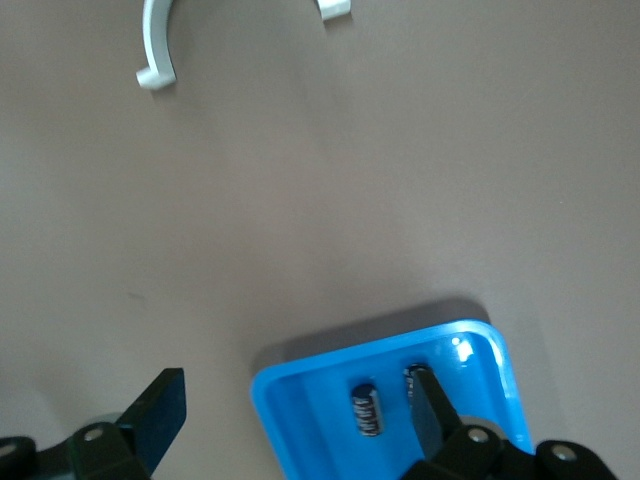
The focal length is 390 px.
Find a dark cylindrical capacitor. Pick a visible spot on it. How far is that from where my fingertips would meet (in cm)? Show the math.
Where the fingertips would meet: at (298, 390), depth ≈ 16.4 cm
Dark cylindrical capacitor: at (365, 400), depth ≈ 40.0 cm
Forward = object depth - fingertip depth = 40.0 - 16.4 = 23.6 cm
Right of the fingertips ≈ 5.4 cm
Down from the fingertips ≈ 9.9 cm
Straight-line distance = sqrt(forward^2 + right^2 + down^2) = sqrt(23.6^2 + 5.4^2 + 9.9^2) = 26.2 cm
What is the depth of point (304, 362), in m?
0.393
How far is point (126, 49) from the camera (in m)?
0.364
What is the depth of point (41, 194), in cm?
41.2
